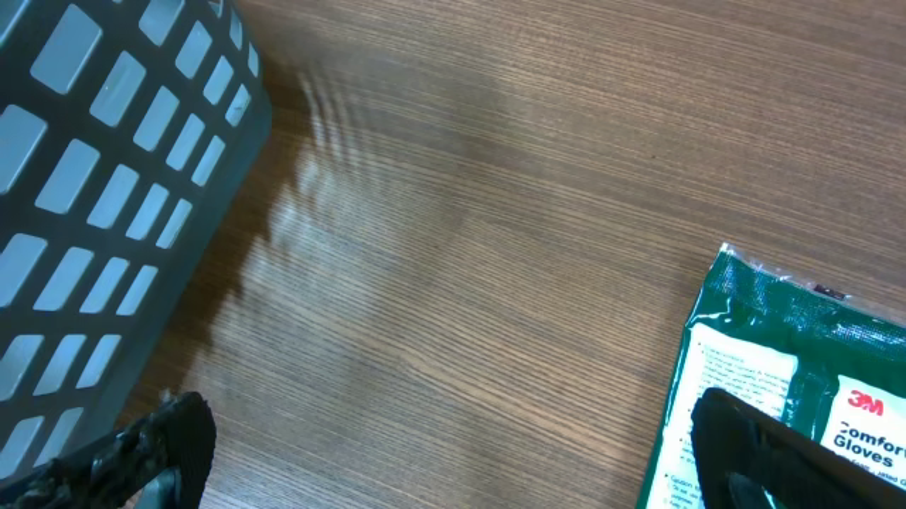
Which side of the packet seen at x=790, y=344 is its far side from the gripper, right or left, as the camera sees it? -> right
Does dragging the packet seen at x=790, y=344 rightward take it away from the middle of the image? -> yes
